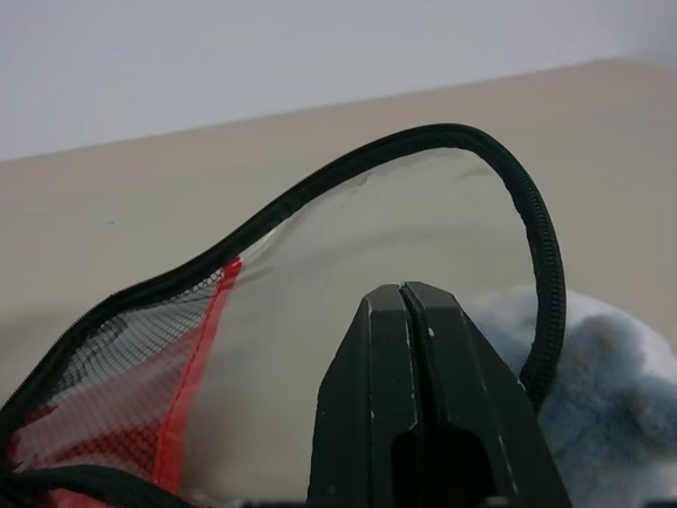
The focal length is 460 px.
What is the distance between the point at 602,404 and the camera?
85 millimetres

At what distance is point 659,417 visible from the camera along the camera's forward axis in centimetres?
7.8

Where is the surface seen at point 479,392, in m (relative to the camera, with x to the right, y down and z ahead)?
(0.019, 0.019, 0.063)

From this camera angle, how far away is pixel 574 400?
87 millimetres

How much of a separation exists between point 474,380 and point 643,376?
0.042m

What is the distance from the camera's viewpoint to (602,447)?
8.4 centimetres

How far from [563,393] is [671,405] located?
1.7 centimetres

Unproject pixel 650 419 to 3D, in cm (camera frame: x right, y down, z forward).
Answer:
(5.4, 2.9, 7.9)

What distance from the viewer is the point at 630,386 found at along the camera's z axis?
8.3 centimetres

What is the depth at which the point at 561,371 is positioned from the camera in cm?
8.9

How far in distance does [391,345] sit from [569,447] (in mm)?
44

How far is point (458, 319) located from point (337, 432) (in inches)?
1.06

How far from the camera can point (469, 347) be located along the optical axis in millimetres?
69

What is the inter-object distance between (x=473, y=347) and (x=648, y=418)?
3.8 cm

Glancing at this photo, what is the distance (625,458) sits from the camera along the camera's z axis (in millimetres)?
82

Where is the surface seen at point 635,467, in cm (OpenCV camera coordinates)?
(5.3, 3.8, 8.2)

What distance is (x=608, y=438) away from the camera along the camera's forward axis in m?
0.083
